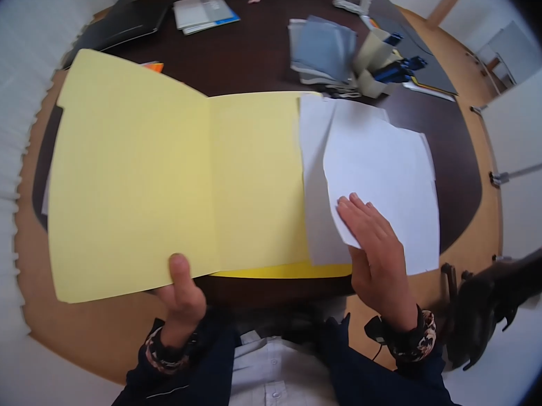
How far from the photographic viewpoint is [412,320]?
21.5cm

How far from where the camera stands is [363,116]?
1.165 ft

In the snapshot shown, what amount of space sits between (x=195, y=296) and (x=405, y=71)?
446 millimetres

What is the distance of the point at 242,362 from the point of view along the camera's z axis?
0.30 metres

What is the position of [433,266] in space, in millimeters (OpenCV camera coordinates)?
(344, 128, 338)

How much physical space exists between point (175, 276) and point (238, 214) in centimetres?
13.6

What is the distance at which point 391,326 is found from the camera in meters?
0.23

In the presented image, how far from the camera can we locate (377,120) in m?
0.36

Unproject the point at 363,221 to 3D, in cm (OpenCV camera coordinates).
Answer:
(10.7, 2.1, 23.3)

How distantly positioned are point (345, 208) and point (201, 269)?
21.1 centimetres

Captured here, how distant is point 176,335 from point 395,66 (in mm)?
538

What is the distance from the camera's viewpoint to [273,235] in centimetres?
32.3

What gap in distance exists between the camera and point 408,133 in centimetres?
36.8

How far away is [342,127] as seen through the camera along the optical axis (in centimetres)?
33.6

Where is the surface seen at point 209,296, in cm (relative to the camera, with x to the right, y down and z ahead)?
(-13.0, 20.2, 41.7)

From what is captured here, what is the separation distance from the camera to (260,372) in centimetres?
28.8
